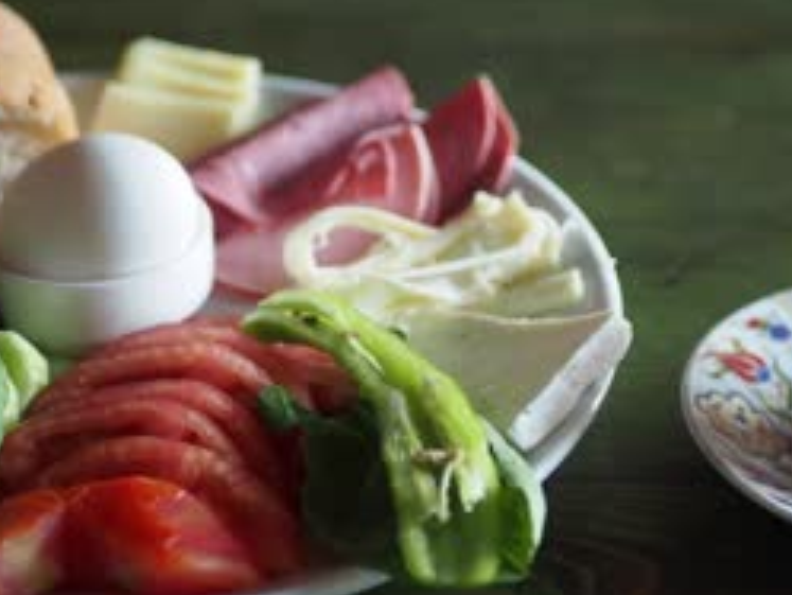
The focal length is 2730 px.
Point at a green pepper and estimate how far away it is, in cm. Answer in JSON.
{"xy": [424, 447], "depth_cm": 57.4}
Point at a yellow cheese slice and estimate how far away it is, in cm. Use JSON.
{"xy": [166, 119], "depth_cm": 74.5}
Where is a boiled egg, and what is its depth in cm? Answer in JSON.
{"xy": [97, 243], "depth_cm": 65.1}
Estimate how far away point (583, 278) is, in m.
0.685
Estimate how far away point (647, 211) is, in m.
0.766
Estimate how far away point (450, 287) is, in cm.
67.8
